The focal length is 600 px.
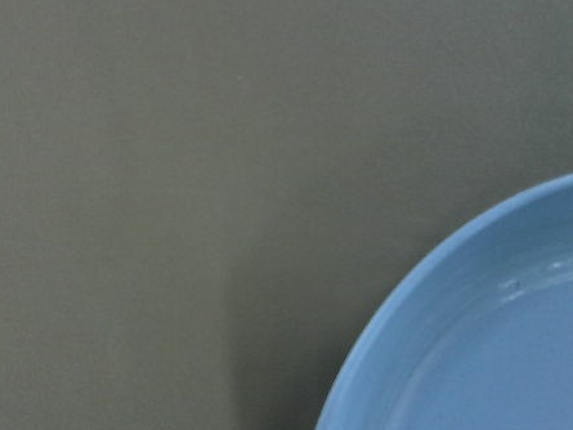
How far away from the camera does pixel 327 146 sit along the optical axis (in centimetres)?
17.4

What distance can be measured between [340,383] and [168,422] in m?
0.047

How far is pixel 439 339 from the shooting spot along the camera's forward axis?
0.165 m

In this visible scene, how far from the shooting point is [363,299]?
17.1 cm

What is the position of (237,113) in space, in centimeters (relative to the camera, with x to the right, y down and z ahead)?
(-1.4, -2.9, 17.1)

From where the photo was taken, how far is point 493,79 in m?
0.185

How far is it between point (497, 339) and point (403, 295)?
0.031m

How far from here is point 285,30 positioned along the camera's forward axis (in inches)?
6.94

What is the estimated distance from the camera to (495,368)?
167 millimetres

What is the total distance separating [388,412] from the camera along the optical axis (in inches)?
6.35

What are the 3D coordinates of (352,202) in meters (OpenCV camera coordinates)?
(0.019, -0.004, 0.174)

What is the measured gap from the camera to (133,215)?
0.164 m

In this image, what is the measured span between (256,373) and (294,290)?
25 mm

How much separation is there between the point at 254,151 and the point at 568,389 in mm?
110

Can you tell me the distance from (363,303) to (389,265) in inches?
0.52

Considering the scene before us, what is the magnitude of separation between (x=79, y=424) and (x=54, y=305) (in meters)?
0.032

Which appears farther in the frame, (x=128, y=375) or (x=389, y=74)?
(x=389, y=74)

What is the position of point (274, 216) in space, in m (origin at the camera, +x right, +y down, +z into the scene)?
(-0.003, 0.001, 0.170)

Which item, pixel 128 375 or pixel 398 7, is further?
pixel 398 7

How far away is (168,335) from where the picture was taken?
0.162 m
